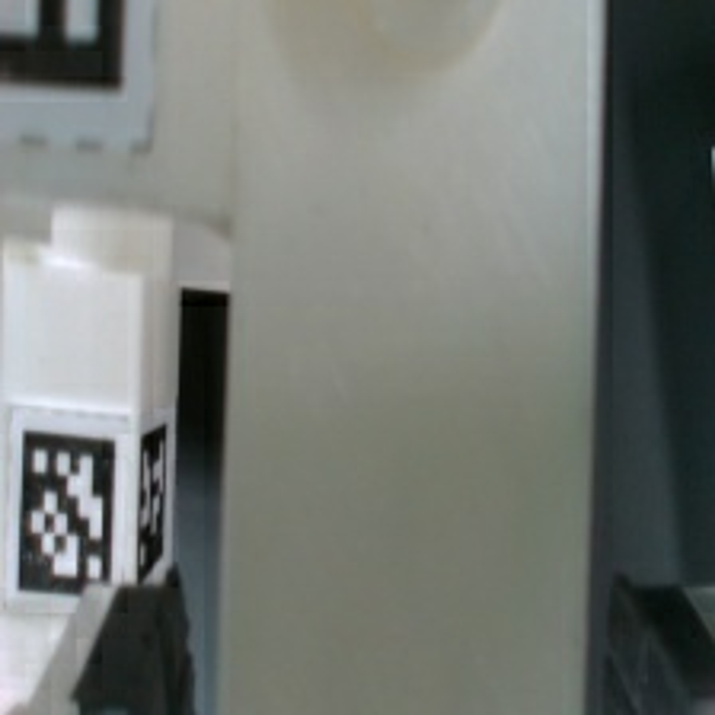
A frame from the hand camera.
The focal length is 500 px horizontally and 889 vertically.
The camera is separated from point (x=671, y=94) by 14.2 cm.
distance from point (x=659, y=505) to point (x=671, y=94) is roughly 7.1 cm
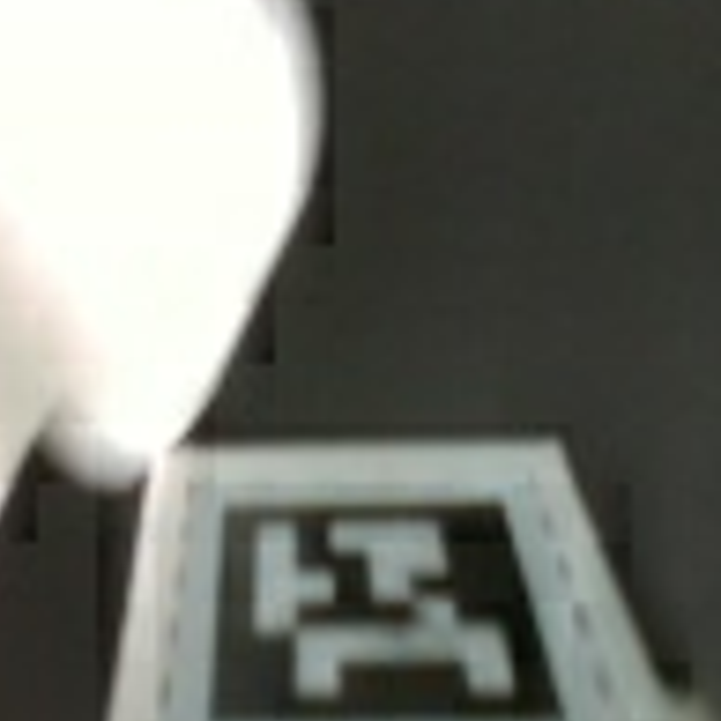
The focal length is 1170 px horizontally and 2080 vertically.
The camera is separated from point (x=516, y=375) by 21.4 cm.
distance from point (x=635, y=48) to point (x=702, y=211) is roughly 2.1 cm
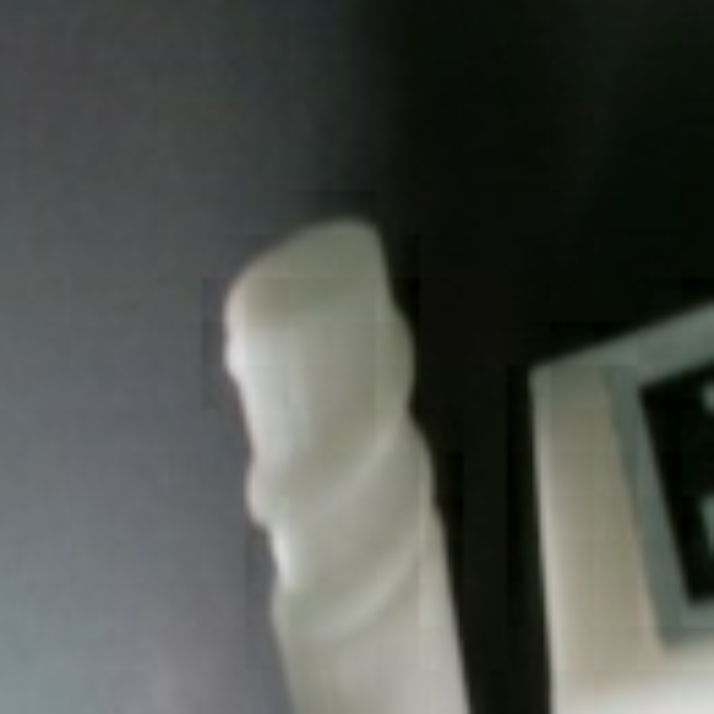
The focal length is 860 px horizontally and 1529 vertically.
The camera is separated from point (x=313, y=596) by 6.6 cm.
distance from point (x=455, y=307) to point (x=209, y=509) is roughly 2.8 cm
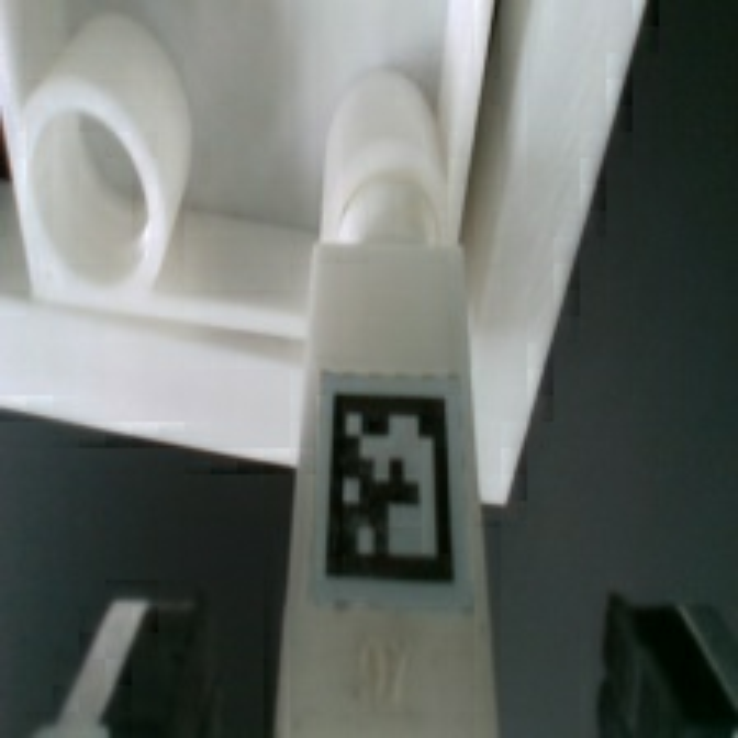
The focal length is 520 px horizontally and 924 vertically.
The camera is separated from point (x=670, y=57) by 14.2 cm.
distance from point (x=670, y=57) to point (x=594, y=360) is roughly 5.8 cm
